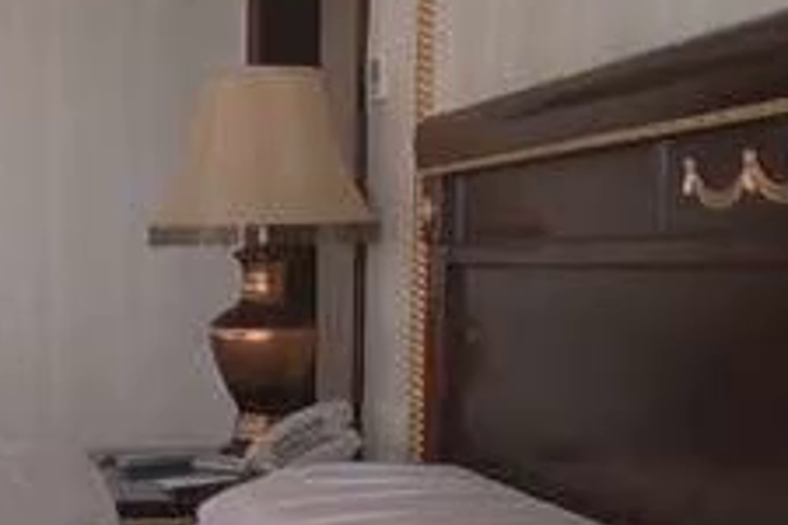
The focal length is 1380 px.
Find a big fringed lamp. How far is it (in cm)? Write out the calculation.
Position in the image: (264, 187)
Opposite edges: (207, 81), (314, 366)
Size in pixels = sqrt((314 - 207)^2 + (366 - 81)^2) = 304 px
Actual size ≈ 56.3 cm
Distance from the camera = focal length * actual size / size in pixels = 1380 * 56.3 / 304 = 255.6 cm
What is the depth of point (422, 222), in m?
2.13
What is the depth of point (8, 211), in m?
3.73
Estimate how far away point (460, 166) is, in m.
1.97
